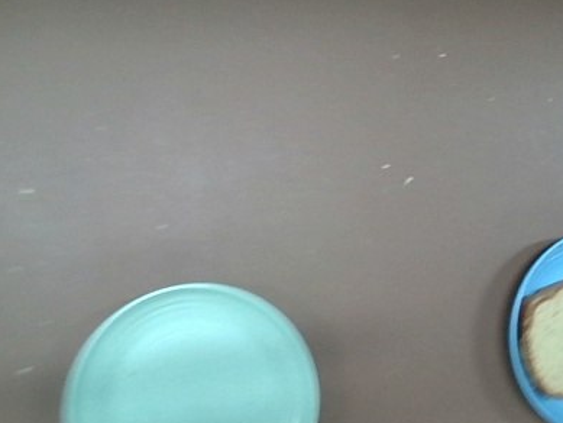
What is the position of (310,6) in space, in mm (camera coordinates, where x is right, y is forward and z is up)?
(26, 510, 181)

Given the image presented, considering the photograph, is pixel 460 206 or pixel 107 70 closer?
pixel 107 70

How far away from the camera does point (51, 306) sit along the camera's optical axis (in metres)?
0.442

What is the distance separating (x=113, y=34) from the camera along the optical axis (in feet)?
1.548

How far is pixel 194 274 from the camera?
0.469 metres

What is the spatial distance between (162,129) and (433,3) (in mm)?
278

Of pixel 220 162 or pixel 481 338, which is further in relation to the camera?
pixel 481 338

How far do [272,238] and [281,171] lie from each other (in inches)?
2.30

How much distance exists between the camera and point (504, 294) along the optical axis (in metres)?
0.526

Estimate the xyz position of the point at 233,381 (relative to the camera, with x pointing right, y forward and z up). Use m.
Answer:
(-0.040, 0.462, -0.143)

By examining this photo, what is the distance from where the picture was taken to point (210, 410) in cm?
45.6

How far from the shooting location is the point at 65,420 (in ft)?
1.403

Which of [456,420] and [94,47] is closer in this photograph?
[94,47]

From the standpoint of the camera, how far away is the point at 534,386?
1.678 feet

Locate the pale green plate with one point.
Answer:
(190, 409)

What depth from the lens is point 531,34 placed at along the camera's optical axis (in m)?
0.555

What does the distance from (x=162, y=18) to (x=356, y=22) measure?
171mm

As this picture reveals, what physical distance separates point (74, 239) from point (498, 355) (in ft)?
1.297
